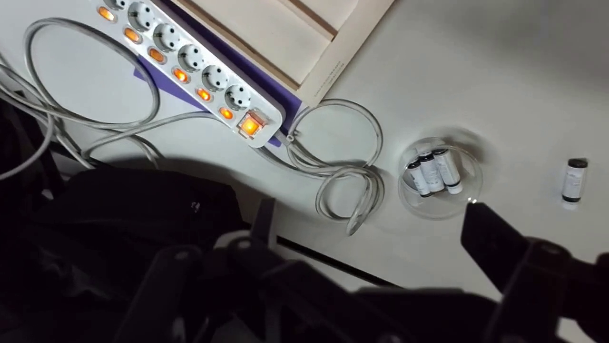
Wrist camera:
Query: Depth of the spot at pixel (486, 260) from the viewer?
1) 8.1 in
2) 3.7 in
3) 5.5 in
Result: 3
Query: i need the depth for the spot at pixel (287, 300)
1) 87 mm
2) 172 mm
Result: 1
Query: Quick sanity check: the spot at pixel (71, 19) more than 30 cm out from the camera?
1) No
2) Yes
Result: 2
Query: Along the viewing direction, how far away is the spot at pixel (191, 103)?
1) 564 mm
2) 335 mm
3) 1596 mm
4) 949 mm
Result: 1
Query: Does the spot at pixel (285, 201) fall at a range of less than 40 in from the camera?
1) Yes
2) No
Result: 1
